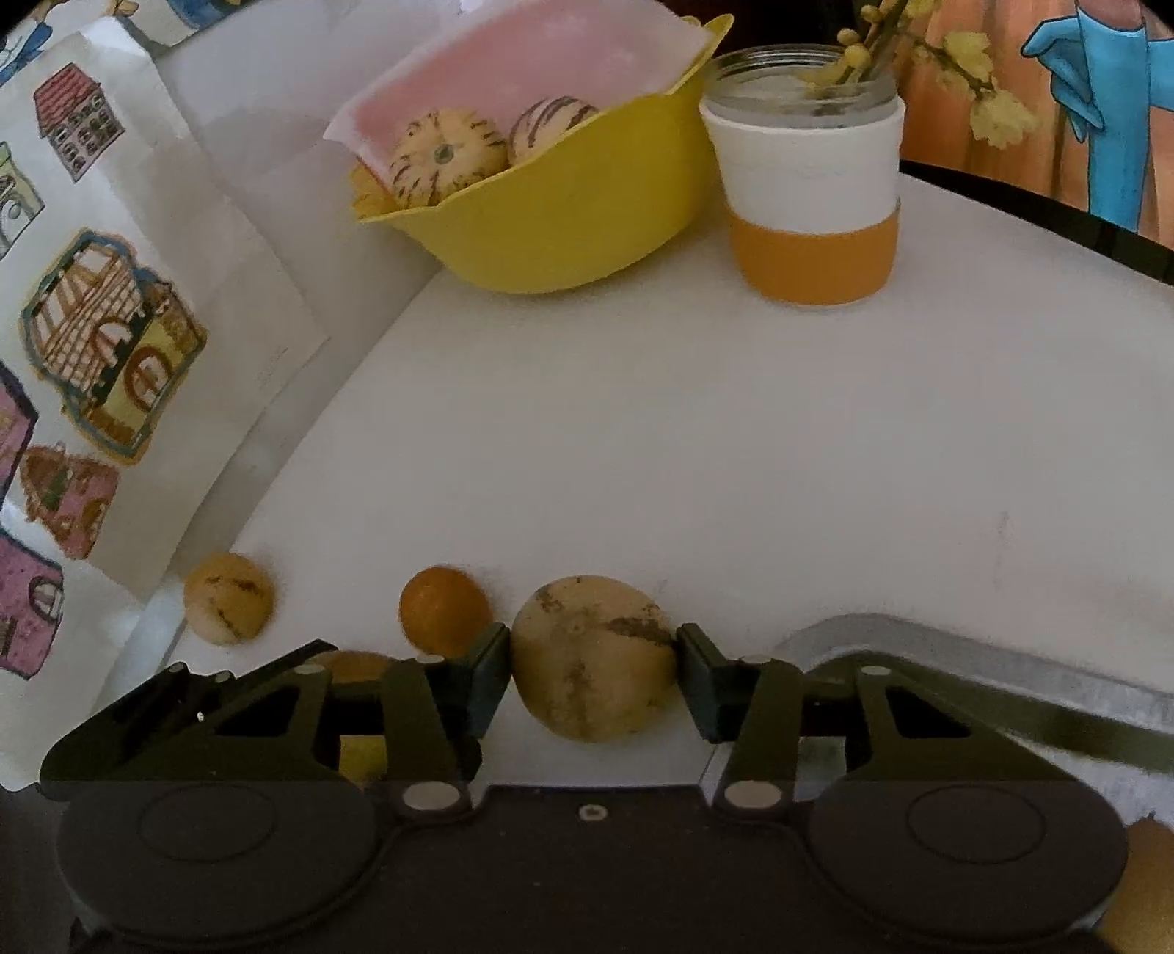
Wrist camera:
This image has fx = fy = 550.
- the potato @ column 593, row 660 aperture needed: 3.9 cm.
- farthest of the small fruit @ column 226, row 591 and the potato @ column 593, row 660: The small fruit.
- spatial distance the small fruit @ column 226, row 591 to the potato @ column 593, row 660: 18.9 cm.
